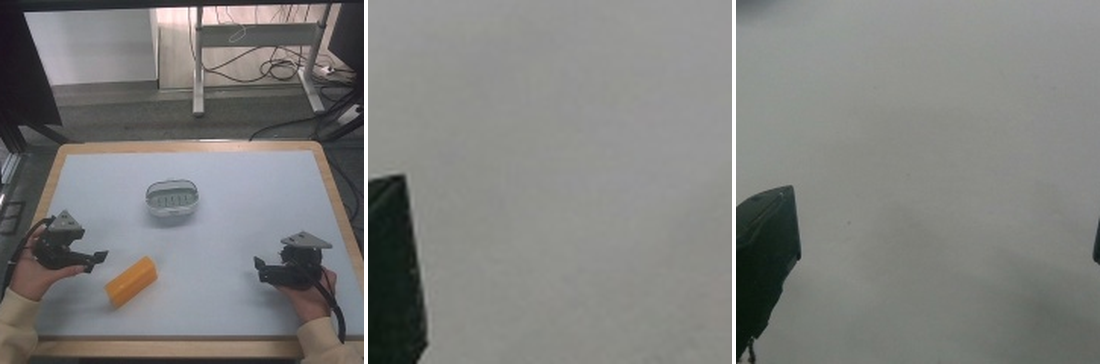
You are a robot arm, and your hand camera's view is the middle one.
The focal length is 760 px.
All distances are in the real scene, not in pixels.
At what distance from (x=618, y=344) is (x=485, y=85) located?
78 millimetres

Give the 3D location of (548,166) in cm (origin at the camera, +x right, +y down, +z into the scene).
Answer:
(0.0, -0.4, 19.1)

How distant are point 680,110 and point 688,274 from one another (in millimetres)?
45

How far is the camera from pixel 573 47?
20.7 centimetres

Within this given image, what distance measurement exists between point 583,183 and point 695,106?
0.036 meters

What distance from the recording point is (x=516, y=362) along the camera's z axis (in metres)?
0.169

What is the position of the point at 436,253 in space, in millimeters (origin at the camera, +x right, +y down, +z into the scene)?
(-26, 17, 183)

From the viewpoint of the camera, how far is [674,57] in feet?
0.665

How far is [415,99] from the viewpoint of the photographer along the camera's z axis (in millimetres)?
204

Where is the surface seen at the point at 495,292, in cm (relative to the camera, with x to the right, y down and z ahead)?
(-1.2, 2.6, 17.7)

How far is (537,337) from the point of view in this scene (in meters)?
0.171

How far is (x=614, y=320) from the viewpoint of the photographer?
0.561 ft

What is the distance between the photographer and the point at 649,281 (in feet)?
0.572

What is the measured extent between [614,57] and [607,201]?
4.2 centimetres

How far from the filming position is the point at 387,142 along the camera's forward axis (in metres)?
0.199

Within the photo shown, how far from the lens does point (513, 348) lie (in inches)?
6.70
